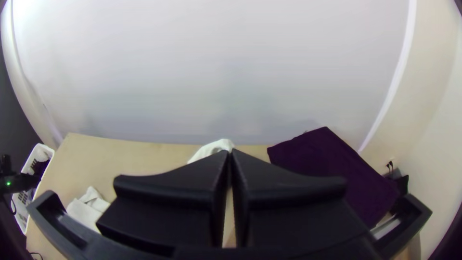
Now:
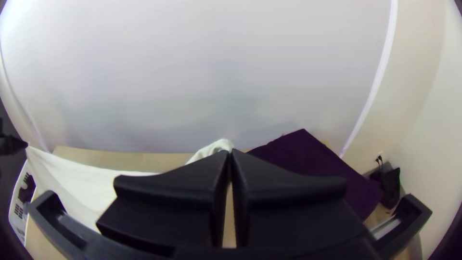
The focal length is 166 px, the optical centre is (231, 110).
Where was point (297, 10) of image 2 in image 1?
[324, 8]
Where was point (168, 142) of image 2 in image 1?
[186, 133]
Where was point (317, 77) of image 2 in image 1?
[340, 76]
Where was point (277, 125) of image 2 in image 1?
[298, 122]
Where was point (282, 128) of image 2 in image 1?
[302, 125]
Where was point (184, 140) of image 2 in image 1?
[202, 133]
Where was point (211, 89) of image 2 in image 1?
[235, 81]
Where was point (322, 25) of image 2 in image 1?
[347, 24]
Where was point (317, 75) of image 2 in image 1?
[340, 74]
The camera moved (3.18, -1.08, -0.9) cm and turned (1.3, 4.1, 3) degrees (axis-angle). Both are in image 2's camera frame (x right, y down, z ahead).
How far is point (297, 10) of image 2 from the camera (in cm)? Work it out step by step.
Match in image 1: (324, 8)
Lens distortion: too large to triangulate
Estimated depth ≈ 33.6 cm
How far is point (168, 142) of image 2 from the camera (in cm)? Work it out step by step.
Match in image 1: (186, 133)
Lens distortion: small
With the camera's turn undone = (186, 133) rotated by (-1.3, -4.1, -3) degrees = (174, 140)
Shift in x = 174 - 168 = 6 px, too small to triangulate
Estimated depth ≈ 56.7 cm
